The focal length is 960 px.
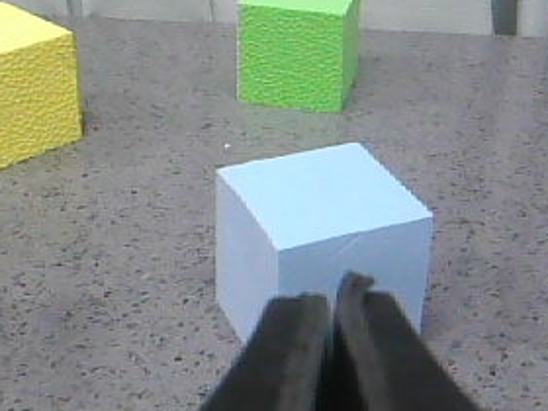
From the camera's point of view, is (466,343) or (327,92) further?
(327,92)

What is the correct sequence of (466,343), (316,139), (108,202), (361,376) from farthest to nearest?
(316,139), (108,202), (466,343), (361,376)

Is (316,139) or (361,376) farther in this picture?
(316,139)

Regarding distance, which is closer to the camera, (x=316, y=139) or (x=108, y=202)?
(x=108, y=202)

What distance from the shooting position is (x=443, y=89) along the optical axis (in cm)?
57.3

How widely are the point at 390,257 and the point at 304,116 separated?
0.707 feet

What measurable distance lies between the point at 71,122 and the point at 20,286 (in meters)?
0.13

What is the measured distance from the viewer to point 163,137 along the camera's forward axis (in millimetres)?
512

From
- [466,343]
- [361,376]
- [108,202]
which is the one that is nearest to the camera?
[361,376]

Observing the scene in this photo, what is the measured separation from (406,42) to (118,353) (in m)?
0.35

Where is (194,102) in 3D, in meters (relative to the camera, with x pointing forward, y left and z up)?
(0.550, 0.045, 0.059)

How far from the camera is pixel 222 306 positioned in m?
0.38

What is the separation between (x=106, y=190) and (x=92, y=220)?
1.02 inches

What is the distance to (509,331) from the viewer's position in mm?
376

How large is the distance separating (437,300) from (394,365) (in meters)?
0.30

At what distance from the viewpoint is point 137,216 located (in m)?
0.45

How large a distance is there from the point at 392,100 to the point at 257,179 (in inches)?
8.87

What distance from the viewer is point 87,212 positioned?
1.464 feet

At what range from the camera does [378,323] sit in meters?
0.11

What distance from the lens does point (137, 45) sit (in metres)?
0.62

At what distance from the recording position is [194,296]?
394 mm

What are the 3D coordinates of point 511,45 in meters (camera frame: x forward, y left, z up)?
(0.634, -0.160, 0.107)

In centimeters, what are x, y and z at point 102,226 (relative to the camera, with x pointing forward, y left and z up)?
(43.7, 7.6, -0.9)
